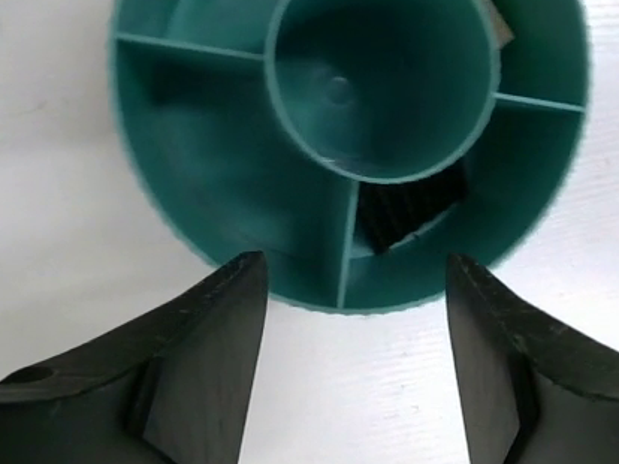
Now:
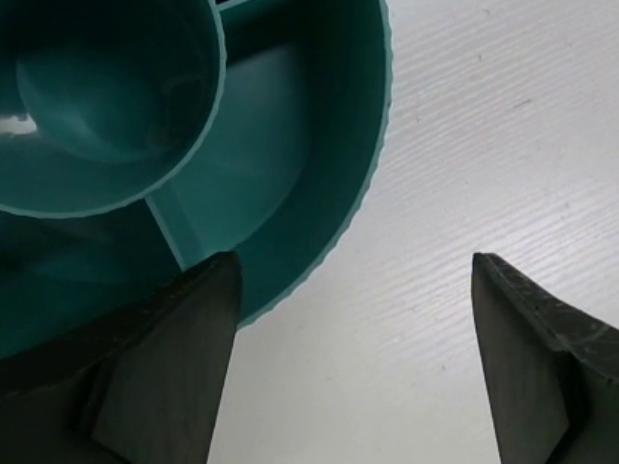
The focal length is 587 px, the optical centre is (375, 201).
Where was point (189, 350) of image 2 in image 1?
on the gripper
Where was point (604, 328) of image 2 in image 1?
on the gripper
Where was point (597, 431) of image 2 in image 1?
on the gripper
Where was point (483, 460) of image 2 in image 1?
out of view
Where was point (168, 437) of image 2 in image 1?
on the gripper
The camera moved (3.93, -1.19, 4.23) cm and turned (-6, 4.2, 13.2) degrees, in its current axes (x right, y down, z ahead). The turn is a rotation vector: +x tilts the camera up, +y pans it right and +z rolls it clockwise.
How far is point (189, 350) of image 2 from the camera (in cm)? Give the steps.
Match in image 1: it moves with the camera, so can't triangulate
Estimated depth ≈ 11.2 cm
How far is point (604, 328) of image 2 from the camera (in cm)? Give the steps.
Match in image 1: it moves with the camera, so can't triangulate
Estimated depth ≈ 9.4 cm
